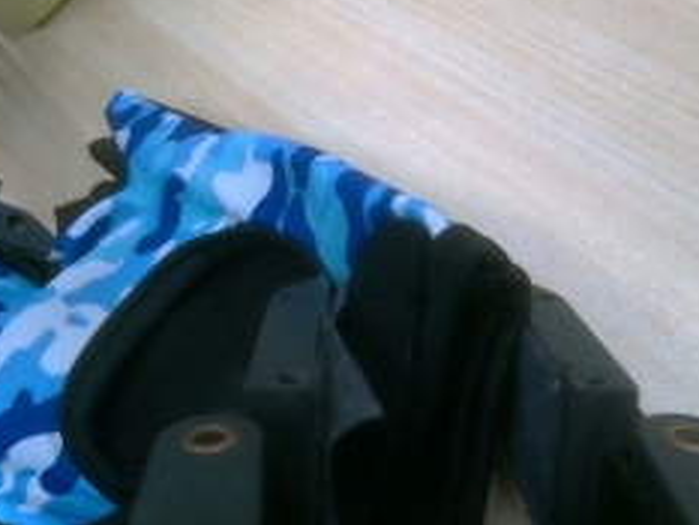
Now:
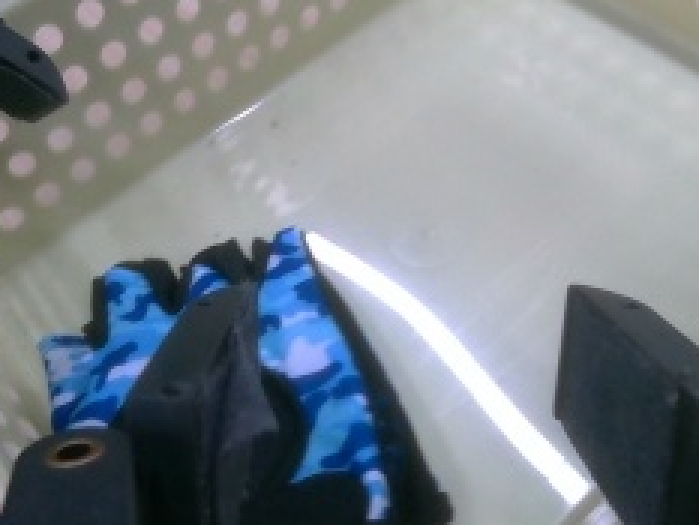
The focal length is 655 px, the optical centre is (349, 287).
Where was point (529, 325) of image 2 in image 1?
out of view
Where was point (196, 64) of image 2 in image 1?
out of view
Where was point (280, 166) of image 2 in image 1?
out of view
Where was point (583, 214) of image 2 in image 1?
out of view
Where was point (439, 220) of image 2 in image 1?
out of view
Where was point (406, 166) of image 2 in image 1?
out of view
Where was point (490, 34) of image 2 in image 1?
out of view
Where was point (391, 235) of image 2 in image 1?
out of view
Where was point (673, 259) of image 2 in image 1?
out of view
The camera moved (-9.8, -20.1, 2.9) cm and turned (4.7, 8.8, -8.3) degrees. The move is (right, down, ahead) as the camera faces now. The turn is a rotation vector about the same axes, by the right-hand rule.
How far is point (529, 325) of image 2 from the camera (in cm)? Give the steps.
In image 1: out of view, so can't triangulate
Estimated depth: about 20.5 cm
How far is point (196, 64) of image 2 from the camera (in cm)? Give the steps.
In image 1: out of view, so can't triangulate
Estimated depth: about 23.7 cm
